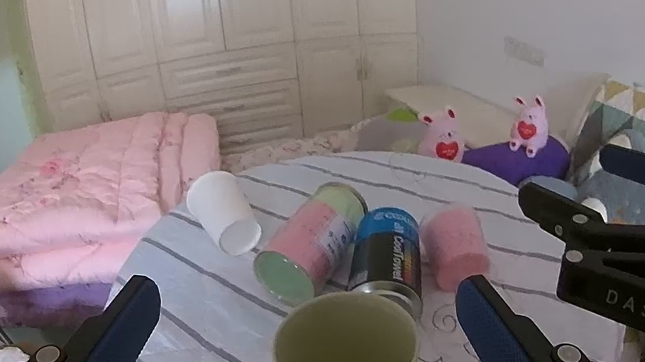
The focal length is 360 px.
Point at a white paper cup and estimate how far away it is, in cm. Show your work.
Pixel: (218, 203)
Opposite edges: (202, 176), (242, 253)
Size in pixels = √((242 - 202)² + (253 - 176)²) = 87 px
Physical size ≈ 10.3 cm
Depth = focal length × physical size / size in pixels = 360 × 10.3 / 87 = 42.6 cm
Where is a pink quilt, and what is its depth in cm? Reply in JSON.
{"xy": [63, 215], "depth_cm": 77.5}
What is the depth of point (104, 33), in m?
1.675
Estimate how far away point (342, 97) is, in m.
2.162
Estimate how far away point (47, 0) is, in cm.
147.8
